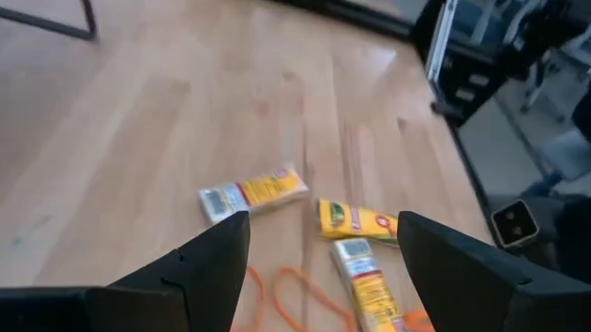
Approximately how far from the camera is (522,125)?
2286mm

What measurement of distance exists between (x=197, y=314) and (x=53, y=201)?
0.788 ft

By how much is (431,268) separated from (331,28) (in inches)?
21.42

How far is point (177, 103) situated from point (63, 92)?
4.20 inches

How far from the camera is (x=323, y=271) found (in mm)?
262

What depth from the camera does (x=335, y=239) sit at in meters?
0.282

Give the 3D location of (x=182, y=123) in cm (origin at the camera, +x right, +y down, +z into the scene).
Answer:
(-11.9, -4.5, 32.0)

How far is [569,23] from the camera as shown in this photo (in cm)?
56.4

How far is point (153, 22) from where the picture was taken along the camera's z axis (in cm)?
41.3

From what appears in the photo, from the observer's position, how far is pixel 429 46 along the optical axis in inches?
22.94

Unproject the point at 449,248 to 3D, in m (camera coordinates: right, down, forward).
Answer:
(0.039, 0.021, 0.076)

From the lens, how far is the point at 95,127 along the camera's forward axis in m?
0.288

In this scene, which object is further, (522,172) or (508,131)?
(508,131)

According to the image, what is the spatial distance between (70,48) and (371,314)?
0.411 meters

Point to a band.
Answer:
[295, 296]

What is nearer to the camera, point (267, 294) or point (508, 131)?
point (267, 294)

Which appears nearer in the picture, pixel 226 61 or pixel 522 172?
pixel 226 61

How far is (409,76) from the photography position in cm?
52.7
